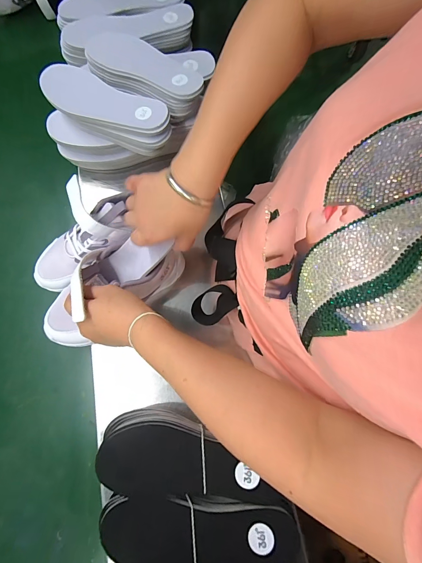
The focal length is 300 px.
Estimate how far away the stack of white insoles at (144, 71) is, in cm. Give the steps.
Endpoints: (87, 43), (199, 99)
True span ≈ 19.3 cm
Apparent span = √((199 − 87)² + (99 − 43)²) = 125 px
Depth = focal length × true span / apparent span = 300 × 19.3 / 125 = 46.3 cm
